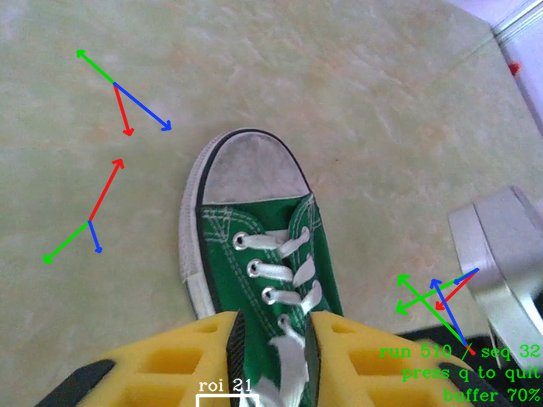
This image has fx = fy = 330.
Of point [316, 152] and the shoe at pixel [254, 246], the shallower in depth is the shoe at pixel [254, 246].
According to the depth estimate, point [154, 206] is 201 mm from the camera.
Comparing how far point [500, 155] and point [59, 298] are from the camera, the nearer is point [59, 298].
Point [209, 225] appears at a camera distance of 181 mm.
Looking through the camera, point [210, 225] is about 181 mm away.
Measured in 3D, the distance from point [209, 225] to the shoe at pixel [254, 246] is 27 mm.
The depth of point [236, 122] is 254 mm.
